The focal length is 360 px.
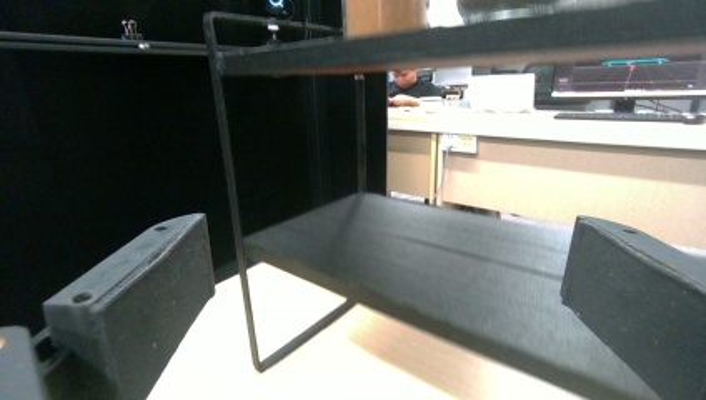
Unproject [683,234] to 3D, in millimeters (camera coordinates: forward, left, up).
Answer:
(1326, -1221, -127)

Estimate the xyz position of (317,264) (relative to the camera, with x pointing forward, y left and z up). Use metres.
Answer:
(0.318, 0.031, -0.056)

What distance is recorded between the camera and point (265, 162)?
1.621 meters

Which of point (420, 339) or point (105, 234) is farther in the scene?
point (105, 234)

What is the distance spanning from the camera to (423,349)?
457mm

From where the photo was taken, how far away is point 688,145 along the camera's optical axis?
49.02 inches

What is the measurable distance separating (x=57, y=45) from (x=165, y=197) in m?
0.549

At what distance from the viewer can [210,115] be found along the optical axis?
1410 mm

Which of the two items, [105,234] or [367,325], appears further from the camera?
[105,234]

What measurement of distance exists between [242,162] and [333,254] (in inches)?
50.97

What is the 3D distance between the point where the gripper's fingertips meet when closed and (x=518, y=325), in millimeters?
174

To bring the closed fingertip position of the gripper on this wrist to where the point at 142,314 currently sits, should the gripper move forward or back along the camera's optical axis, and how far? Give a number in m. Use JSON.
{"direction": "back", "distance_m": 0.045}

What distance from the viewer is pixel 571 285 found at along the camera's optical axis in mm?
88

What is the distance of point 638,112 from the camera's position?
5.282 feet

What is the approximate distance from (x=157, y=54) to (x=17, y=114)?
16.89 inches

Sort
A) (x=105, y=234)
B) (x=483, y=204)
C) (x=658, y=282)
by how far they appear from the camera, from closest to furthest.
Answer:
(x=658, y=282)
(x=105, y=234)
(x=483, y=204)

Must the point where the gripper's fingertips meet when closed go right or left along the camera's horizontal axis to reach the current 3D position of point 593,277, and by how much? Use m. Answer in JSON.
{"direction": "right", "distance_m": 0.046}

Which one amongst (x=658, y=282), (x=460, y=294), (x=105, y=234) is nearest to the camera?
(x=658, y=282)

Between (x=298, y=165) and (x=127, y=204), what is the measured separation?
73.2 centimetres

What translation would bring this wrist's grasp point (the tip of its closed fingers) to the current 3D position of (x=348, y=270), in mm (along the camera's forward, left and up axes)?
(193, 12, -53)

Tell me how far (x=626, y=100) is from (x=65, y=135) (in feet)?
7.223

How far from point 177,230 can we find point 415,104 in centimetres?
231.7

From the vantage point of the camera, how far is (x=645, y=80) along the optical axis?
156.4 cm

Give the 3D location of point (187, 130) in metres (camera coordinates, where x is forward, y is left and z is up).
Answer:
(1.351, 0.618, 0.258)

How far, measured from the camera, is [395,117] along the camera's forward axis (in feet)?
6.608

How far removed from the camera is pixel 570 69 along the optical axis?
1721 mm

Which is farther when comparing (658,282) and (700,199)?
(700,199)
